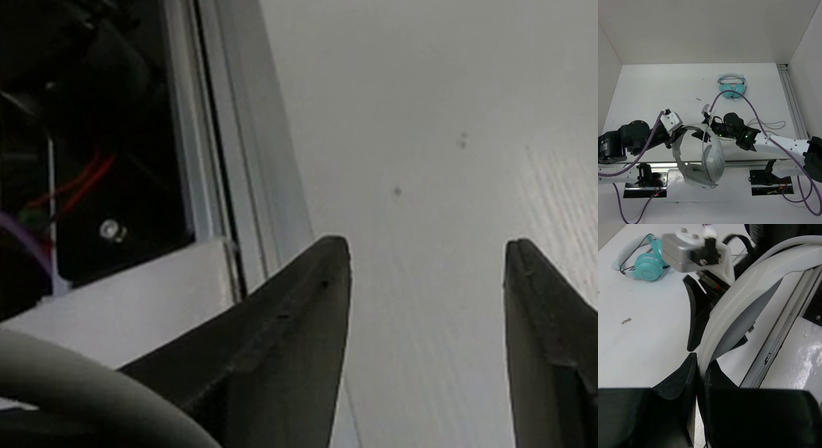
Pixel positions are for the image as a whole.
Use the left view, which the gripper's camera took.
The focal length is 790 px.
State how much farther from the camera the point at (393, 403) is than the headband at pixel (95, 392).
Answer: Approx. 27.1 centimeters
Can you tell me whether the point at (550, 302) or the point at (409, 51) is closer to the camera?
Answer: The point at (550, 302)
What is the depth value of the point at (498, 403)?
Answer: Approx. 32.0 centimeters
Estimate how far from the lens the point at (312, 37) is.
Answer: Approx. 43.7 centimeters
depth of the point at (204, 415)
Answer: Approx. 7.6 centimeters
